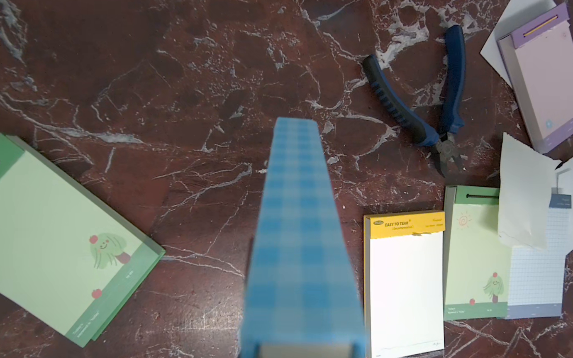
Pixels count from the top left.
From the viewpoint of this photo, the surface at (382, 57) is 30.5 centimeters away.
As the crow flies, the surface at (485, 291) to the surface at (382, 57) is 27.9 centimeters.
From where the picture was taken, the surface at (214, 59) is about 25.8 centimeters away.
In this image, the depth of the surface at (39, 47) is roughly 22.2 centimeters.
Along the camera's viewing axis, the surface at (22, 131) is 22.0 centimeters out.
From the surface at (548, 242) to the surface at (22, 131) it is 56.7 centimeters.
